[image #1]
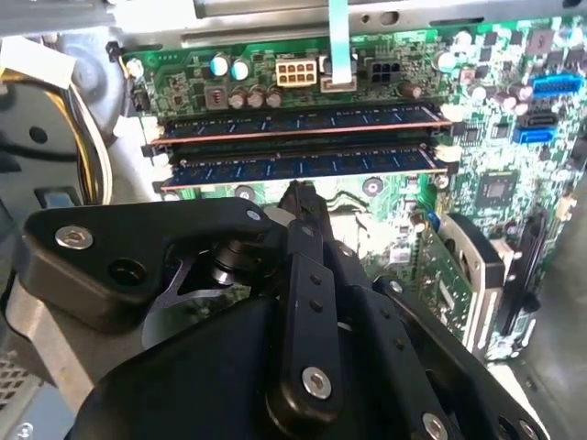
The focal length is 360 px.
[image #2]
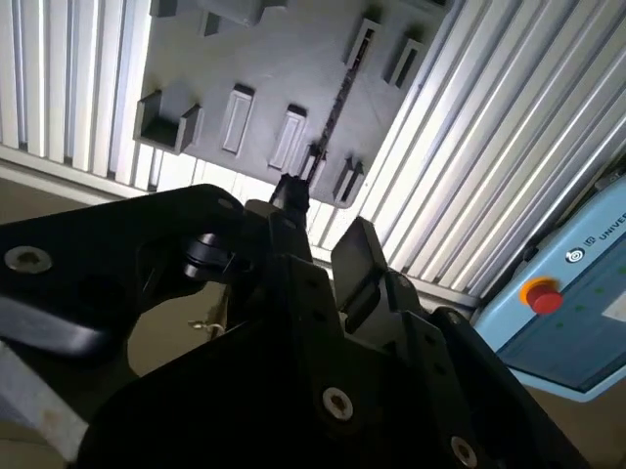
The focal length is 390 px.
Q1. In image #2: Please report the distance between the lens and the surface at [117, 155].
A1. approx. 361 mm

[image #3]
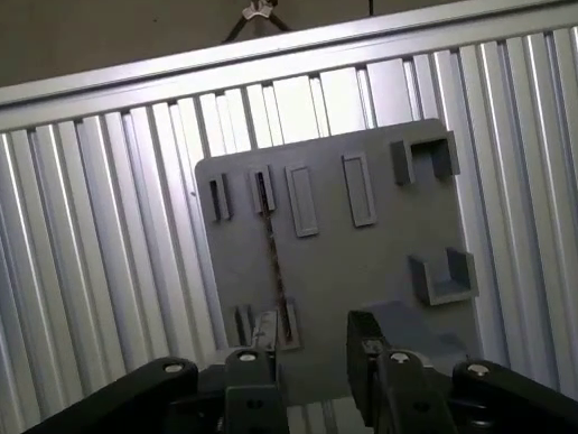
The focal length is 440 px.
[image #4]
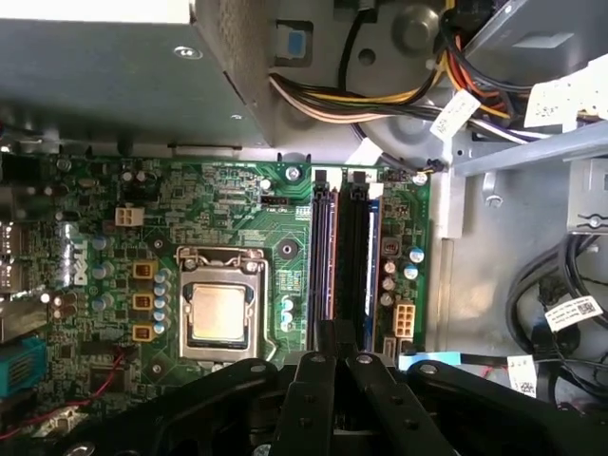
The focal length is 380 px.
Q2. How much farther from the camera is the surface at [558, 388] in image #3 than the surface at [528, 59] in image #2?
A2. 78 mm

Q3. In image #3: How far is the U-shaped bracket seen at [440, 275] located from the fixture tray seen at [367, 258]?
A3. approx. 62 mm

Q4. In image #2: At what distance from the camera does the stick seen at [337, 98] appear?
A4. approx. 322 mm

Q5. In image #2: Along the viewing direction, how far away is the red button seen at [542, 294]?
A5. approx. 367 mm

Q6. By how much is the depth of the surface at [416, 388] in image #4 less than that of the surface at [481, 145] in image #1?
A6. 89 mm

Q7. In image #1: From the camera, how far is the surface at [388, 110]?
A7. approx. 176 mm

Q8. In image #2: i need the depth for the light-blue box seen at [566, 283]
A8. approx. 379 mm

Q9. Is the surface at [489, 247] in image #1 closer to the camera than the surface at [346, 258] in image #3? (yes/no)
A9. yes

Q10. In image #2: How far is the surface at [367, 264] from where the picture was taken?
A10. approx. 128 mm

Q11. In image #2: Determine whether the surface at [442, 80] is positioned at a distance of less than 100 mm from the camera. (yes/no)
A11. no

